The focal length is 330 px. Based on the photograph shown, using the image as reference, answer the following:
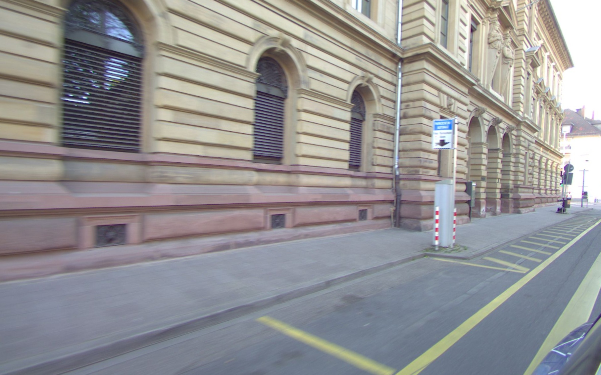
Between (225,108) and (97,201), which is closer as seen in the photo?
(97,201)

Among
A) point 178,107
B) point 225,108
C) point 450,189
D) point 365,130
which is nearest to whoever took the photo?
point 178,107

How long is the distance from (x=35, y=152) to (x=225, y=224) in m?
3.11

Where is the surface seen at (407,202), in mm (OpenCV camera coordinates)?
(3571, 486, 10971)

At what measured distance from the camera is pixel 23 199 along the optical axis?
4186mm

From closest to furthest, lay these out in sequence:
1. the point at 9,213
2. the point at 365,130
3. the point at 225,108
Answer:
the point at 9,213, the point at 225,108, the point at 365,130

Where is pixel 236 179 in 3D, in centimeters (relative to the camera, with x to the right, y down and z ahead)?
(-130, -16, 665)

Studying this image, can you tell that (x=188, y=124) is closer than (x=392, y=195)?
Yes

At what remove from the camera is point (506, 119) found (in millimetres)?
18487

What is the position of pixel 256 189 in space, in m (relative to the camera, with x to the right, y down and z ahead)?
(-0.95, 0.04, 6.99)

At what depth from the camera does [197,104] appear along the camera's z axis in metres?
6.04

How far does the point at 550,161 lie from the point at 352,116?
32896 millimetres

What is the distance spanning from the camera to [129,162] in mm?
5567

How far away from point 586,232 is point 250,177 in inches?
496

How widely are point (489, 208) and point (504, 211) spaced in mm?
2063

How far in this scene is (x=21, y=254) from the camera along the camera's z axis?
14.0ft

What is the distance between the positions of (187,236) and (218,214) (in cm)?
67

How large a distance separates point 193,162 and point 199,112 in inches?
36.3

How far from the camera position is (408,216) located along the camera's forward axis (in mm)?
10965

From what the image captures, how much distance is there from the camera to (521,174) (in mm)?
20547

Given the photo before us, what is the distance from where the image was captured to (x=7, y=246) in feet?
13.5

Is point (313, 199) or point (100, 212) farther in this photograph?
point (313, 199)

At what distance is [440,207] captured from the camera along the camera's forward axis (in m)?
8.03
